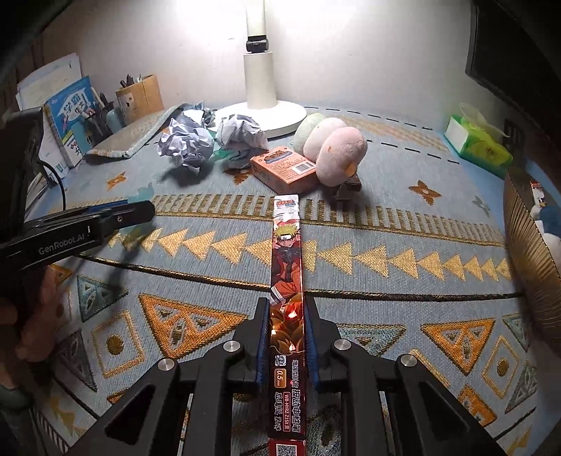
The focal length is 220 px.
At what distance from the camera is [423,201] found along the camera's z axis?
18.8 cm

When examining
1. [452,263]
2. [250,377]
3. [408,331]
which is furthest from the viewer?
[452,263]

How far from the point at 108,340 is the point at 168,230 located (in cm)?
10.8

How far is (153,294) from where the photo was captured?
13.5 centimetres

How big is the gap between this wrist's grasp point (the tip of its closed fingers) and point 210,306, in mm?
48

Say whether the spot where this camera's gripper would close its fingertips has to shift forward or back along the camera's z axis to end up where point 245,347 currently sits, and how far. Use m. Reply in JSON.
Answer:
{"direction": "back", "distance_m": 0.051}

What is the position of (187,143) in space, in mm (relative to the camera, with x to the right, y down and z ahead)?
(-94, -102, 179)

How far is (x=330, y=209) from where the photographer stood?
17.9 cm

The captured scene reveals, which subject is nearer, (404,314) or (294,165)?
(404,314)

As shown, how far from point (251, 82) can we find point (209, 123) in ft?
0.320

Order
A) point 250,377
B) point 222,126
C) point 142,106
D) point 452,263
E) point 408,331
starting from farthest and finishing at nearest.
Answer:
point 142,106 > point 222,126 > point 452,263 > point 408,331 > point 250,377

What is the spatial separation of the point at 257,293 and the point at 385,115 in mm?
413

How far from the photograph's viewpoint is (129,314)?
12.5cm

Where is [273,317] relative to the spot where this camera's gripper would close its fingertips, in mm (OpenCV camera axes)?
(-6, -1, -23)

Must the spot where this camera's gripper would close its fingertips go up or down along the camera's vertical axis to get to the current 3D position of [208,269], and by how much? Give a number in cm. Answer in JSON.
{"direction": "up", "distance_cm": 2.1}

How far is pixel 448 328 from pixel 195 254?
19.7cm

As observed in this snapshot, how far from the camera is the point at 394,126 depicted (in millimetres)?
305

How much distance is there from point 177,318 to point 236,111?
321 millimetres

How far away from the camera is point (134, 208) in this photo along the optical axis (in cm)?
14.2

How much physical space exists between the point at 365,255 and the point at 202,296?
0.119m

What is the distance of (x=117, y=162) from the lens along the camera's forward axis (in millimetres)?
268

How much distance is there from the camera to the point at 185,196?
19.7cm

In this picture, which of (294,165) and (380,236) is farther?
(294,165)

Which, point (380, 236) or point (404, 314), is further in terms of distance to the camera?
point (380, 236)

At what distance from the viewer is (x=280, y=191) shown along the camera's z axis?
0.185 m

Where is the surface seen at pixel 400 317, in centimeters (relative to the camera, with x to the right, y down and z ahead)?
(7.7, 4.6, 12.2)

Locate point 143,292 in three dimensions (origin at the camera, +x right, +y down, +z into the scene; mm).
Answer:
(-105, 34, 136)
